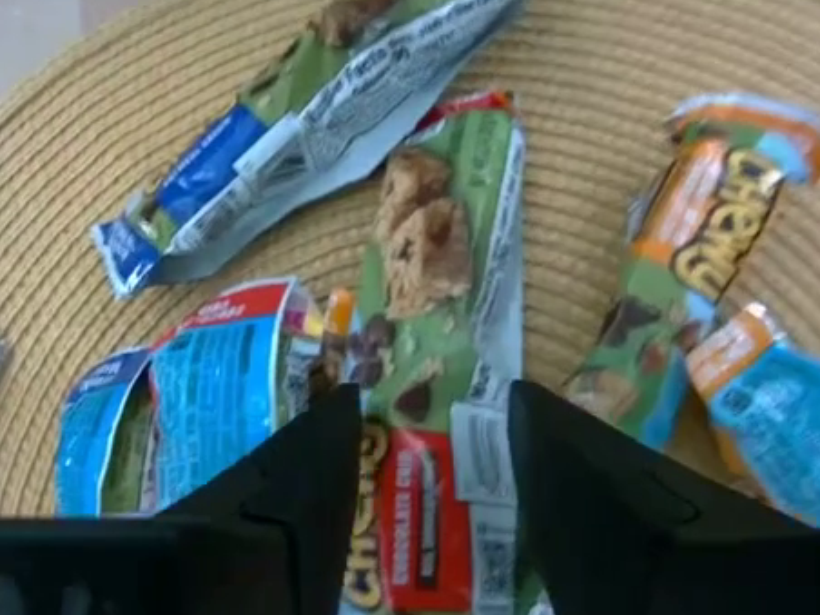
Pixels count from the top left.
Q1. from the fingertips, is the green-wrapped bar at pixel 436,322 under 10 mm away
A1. no

